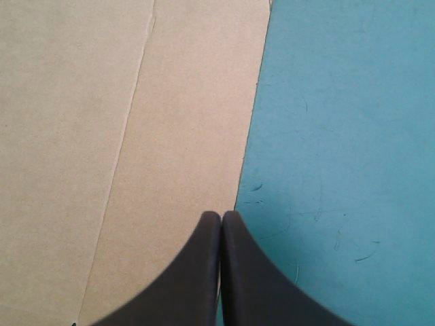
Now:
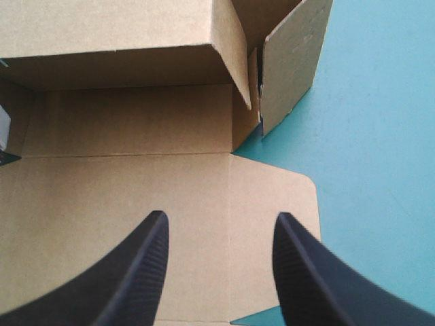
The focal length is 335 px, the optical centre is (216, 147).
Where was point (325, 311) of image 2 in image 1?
on the gripper
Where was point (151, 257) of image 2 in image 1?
on the gripper
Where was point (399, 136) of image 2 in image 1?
out of view
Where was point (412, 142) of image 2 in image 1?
out of view
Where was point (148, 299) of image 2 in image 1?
on the gripper
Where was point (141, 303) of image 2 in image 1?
on the gripper
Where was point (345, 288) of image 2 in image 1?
on the gripper
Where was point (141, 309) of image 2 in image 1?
on the gripper
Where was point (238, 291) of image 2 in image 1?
hidden
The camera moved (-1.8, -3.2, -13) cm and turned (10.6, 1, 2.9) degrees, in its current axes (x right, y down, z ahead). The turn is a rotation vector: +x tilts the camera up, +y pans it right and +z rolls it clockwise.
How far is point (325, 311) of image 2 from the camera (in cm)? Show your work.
Match in image 1: it moves with the camera, so can't triangulate
Estimated depth ≈ 6.9 cm
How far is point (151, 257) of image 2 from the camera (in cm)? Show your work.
Match in image 1: it moves with the camera, so can't triangulate
Estimated depth ≈ 9.6 cm
